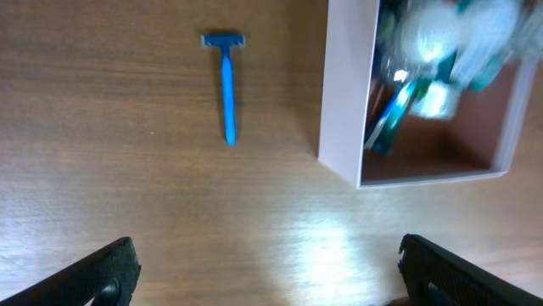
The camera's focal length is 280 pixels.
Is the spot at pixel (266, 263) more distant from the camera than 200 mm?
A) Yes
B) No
A)
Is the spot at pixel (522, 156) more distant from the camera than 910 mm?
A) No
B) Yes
A)
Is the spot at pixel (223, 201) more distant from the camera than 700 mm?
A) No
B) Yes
A)
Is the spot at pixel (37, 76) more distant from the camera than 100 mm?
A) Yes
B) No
A)
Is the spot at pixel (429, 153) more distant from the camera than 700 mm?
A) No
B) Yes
A)
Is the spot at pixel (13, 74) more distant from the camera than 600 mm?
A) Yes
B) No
B)
